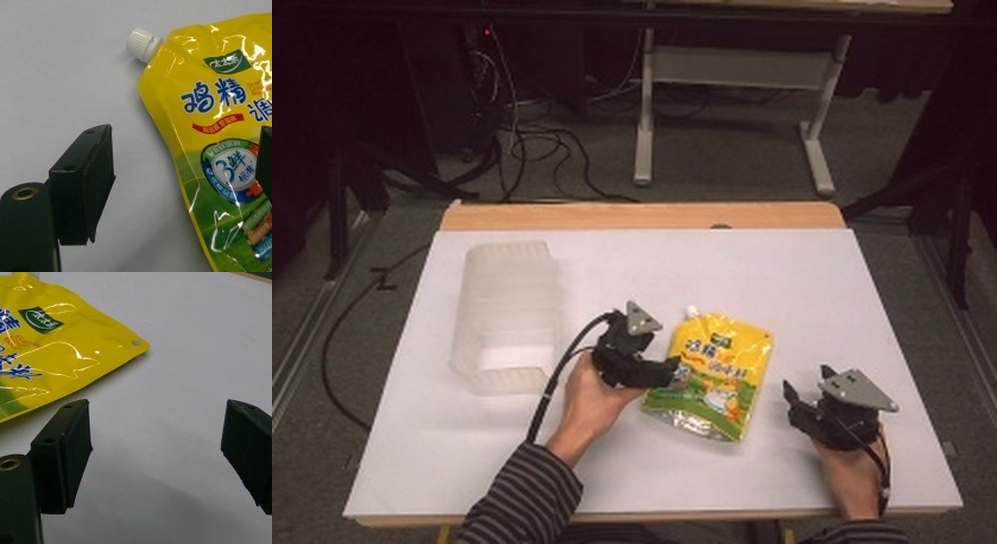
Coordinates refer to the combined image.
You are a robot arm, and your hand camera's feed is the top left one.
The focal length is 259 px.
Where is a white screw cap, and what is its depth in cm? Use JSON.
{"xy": [144, 44], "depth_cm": 18.0}
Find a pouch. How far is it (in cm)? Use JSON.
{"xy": [265, 99], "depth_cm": 17.9}
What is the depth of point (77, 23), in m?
0.22
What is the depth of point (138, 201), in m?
0.14
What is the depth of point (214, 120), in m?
0.17
